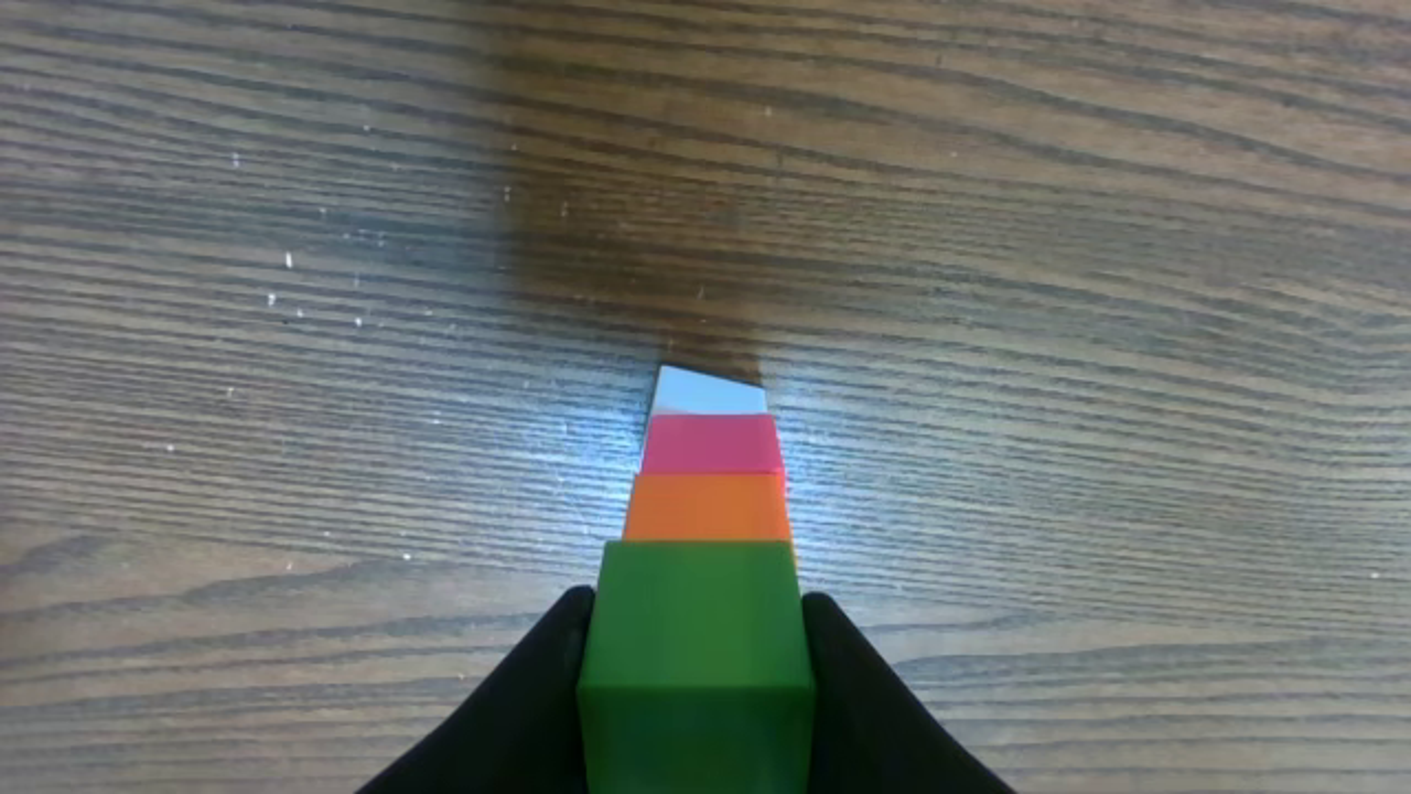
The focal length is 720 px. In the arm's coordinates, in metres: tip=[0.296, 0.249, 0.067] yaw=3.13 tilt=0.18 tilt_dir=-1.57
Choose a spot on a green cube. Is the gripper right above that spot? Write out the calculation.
Green cube: at (695, 607)
Where the gripper would land: (704, 626)
Gap right in the image ~ -0.001 m
Gap up in the image ~ 0.011 m
Image right, in the arm's axes = (cos(yaw), sin(yaw)) = (cos(3.13), sin(3.13)) = (-1.000, 0.012)
Image up, in the arm's axes = (-sin(yaw), cos(yaw)) = (-0.012, -1.000)
Move = gap right * image right + gap up * image up = -0.001 * (-1.000, 0.012) + 0.011 * (-0.012, -1.000) = (0.001, -0.011) m
Target = tip + move = (0.296, 0.249) + (0.001, -0.011) = (0.297, 0.238) m
Distance to move = sqrt(0.001**2 + (-0.011)**2) = 0.011 m
Lined up (within 0.02 m)? 0.011 < 0.02, so yes
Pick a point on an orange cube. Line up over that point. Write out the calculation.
Orange cube: at (706, 508)
Where the gripper would land: (704, 626)
Gap right in the image ~ 0.000 m
Gap up in the image ~ 0.013 m
Image right, in the arm's axes = (cos(yaw), sin(yaw)) = (cos(3.13), sin(3.13)) = (-1.000, 0.012)
Image up, in the arm's axes = (-sin(yaw), cos(yaw)) = (-0.012, -1.000)
Move = gap right * image right + gap up * image up = 0.000 * (-1.000, 0.012) + 0.013 * (-0.012, -1.000) = (0.000, -0.013) m
Target = tip + move = (0.296, 0.249) + (0.000, -0.013) = (0.296, 0.236) m
Distance to move = sqrt(0.000**2 + (-0.013)**2) = 0.013 m
Lined up already (within 0.02 m)? 0.013 < 0.02, so yes
